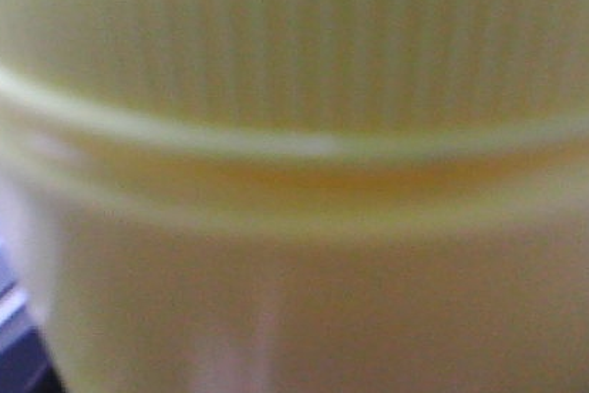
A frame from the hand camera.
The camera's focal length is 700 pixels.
Forward distance along the gripper's axis, fingertips to the blurred bottle at [320, 133] (centimetres)? Answer in JSON.
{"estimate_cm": 1.7}
Estimate the vertical offset, in the tool frame, from the end-effector axis to the blurred bottle at [320, 133]. I need it in centimetres. Answer in JSON. Use signs: + is down.
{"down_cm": -2.4}
Lateral offset, tool tip to the blurred bottle at [320, 133] (centimetres)? Answer in JSON. Use signs: + is right.
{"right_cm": -0.2}
